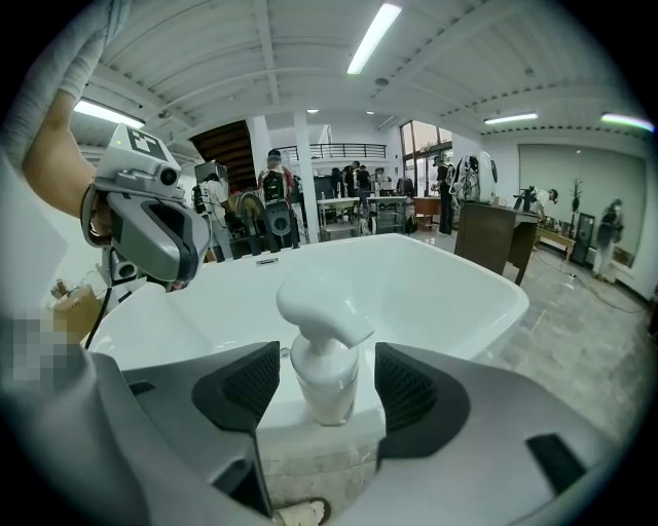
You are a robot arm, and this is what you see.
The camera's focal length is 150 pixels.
What depth does the camera see the bathtub at <452, 261> at? (Unit: centimeters) Just the number.
Answer:
48.4
Next: the spot at <197, 353> or the spot at <443, 340>, which is closer to the camera?
Answer:
spot at <443, 340>
What's the as-the-crow-flies distance from the bathtub at <452, 261> to the spot at <208, 274>? (Unit: centimeters) Just the number.
Answer:
109.0
Which one is more distant from the lens: the spot at <281, 148> or the spot at <245, 338>?
Answer:
spot at <281, 148>
